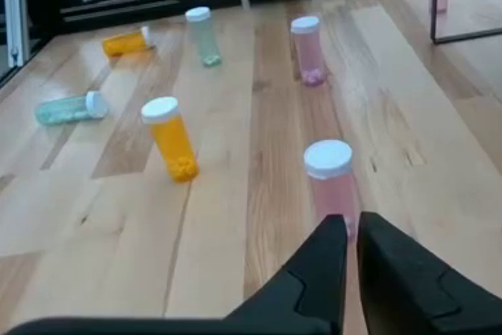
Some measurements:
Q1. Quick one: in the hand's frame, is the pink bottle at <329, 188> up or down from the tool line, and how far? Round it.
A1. Move the gripper 4 cm down.

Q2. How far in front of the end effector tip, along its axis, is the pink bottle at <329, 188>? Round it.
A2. 12 cm more.

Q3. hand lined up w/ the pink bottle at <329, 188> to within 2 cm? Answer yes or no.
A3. no

